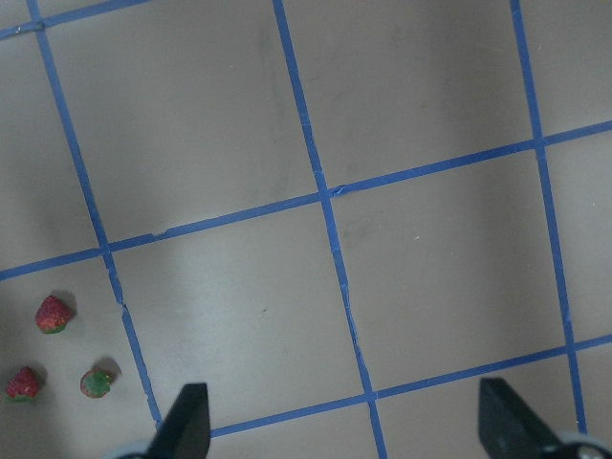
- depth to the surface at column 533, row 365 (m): 0.509
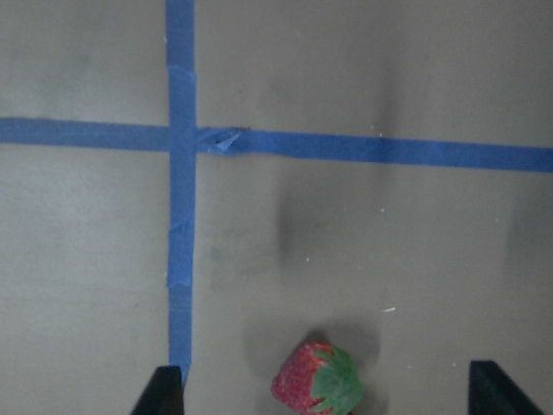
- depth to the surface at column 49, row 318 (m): 0.204
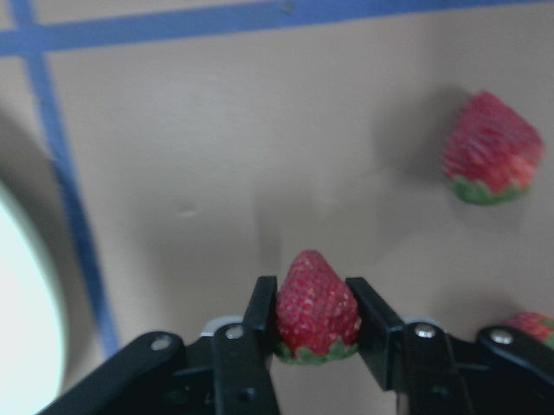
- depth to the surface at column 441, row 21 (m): 0.143
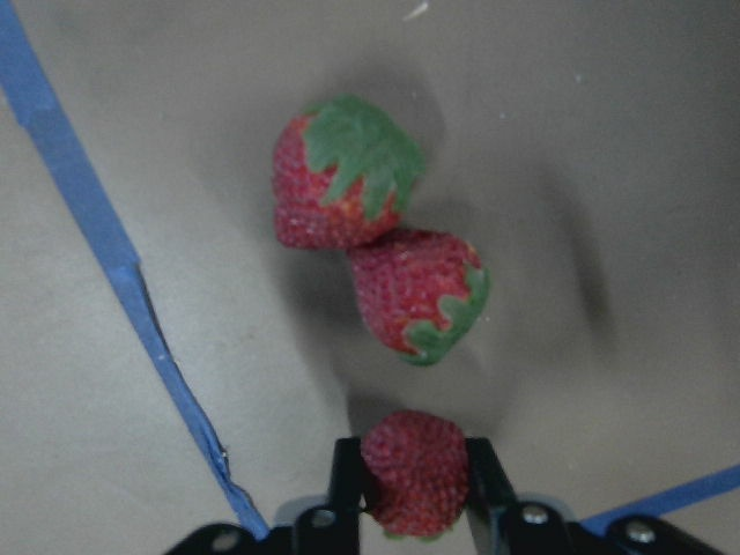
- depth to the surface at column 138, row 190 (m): 0.132
